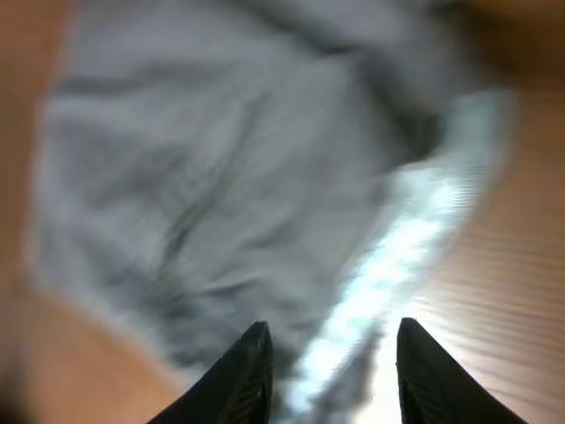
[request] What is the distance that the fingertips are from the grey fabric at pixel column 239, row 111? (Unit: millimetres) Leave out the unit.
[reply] 186
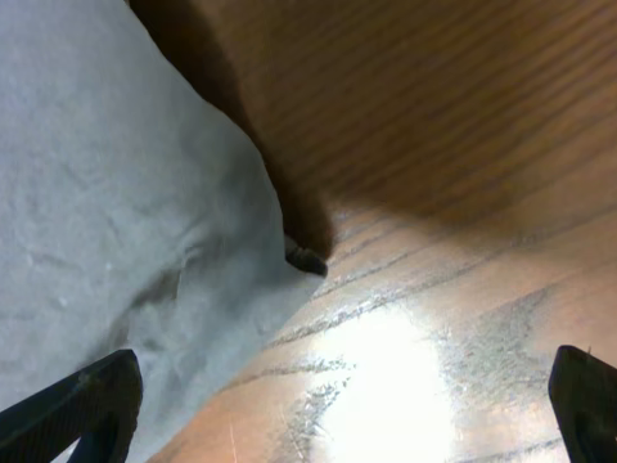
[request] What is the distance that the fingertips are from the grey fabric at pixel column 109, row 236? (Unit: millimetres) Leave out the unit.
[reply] 119
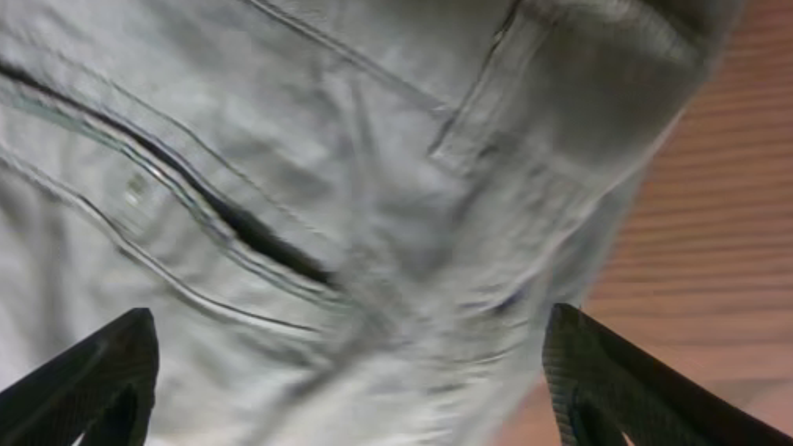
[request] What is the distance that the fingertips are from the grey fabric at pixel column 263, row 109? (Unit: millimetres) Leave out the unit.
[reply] 95
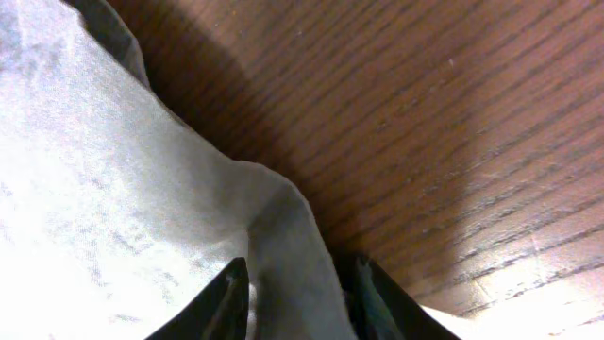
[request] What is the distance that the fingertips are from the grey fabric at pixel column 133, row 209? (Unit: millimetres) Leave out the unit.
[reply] 65
